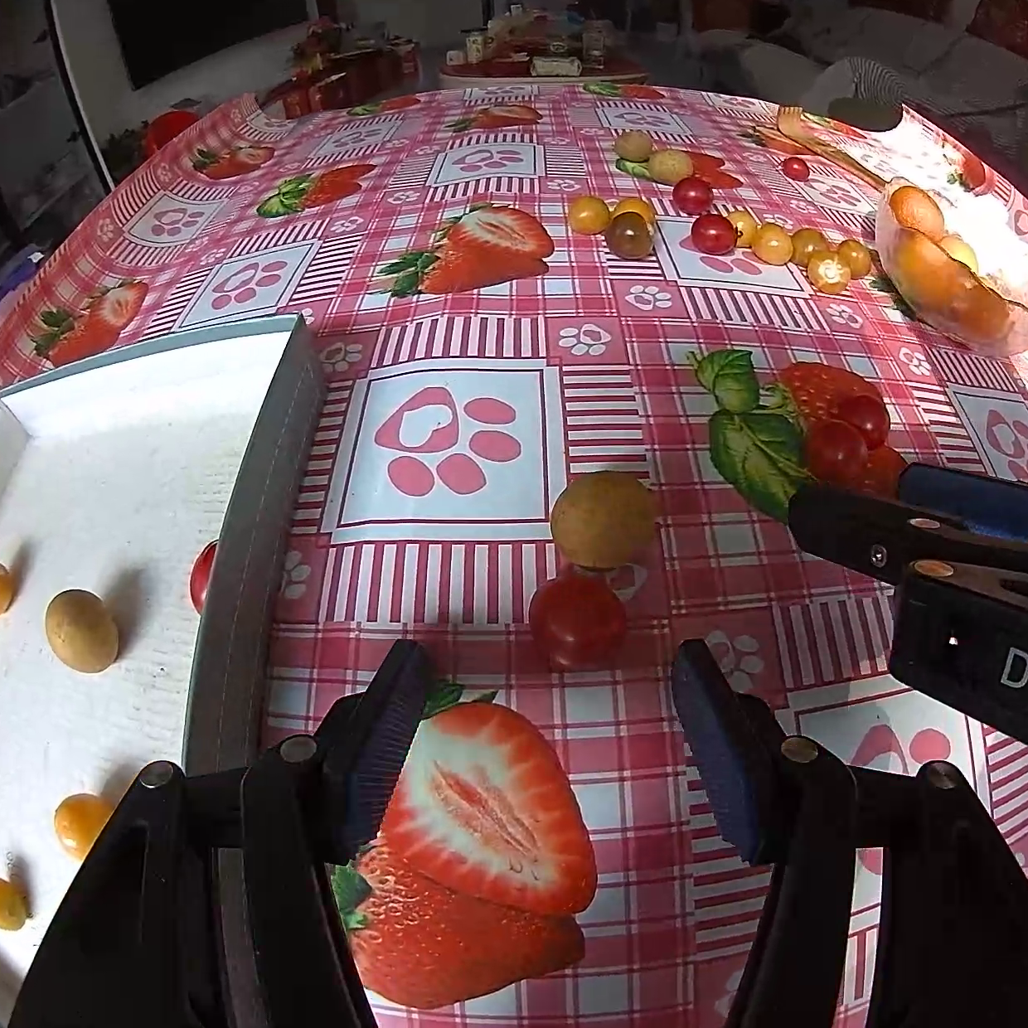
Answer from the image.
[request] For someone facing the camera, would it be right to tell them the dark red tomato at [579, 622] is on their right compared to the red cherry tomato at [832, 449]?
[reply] yes
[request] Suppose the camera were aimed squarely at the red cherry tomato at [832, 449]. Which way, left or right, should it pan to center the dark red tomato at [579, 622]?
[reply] left
